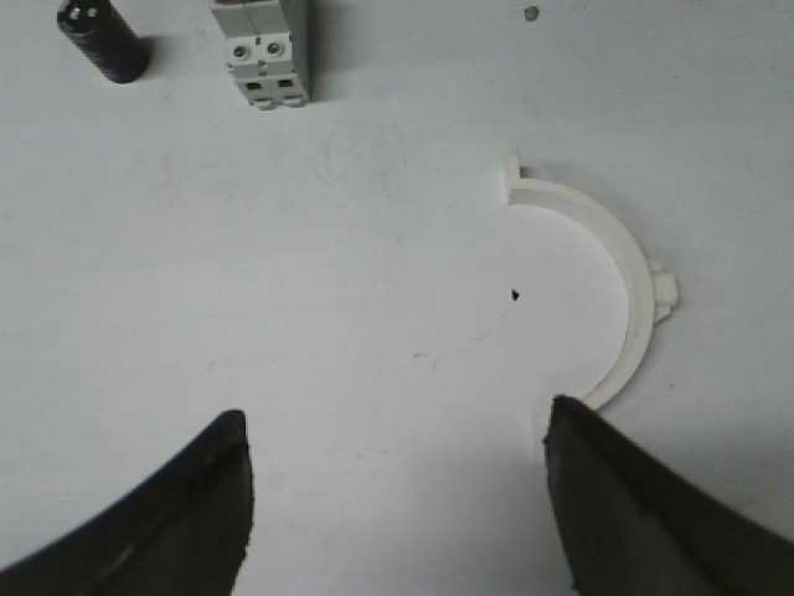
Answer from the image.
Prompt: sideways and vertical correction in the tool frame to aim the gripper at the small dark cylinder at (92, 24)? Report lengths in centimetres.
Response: Aligning the claw with the small dark cylinder at (92, 24) in the gripper frame takes 16.4 cm to the left and 8.5 cm up.

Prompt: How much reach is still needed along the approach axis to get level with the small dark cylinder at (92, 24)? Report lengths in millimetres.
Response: The small dark cylinder at (92, 24): 254 mm.

